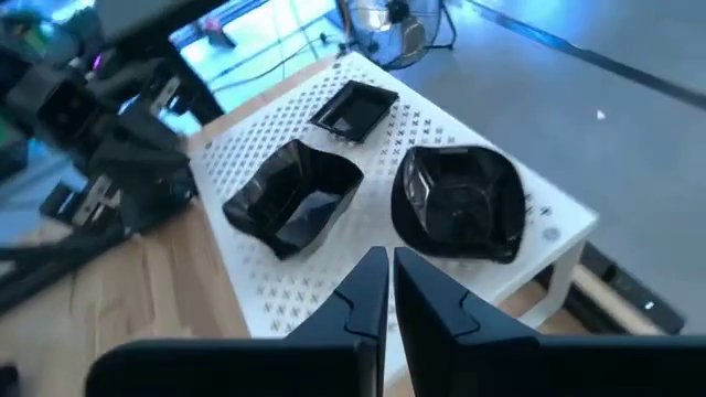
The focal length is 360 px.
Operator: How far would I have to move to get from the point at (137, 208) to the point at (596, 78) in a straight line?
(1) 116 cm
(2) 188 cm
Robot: (2) 188 cm
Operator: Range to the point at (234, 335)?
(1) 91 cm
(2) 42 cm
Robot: (2) 42 cm
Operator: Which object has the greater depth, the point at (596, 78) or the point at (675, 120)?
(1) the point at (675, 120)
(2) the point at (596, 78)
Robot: (2) the point at (596, 78)
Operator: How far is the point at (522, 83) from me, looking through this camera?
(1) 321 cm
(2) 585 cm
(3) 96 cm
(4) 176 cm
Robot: (4) 176 cm
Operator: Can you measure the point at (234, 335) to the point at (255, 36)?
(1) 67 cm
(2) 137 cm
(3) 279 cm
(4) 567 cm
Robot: (3) 279 cm
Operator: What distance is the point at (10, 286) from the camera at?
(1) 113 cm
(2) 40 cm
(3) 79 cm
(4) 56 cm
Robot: (4) 56 cm
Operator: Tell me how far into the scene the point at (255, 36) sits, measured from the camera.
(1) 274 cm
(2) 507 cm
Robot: (1) 274 cm
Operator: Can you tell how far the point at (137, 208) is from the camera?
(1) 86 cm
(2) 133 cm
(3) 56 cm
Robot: (3) 56 cm
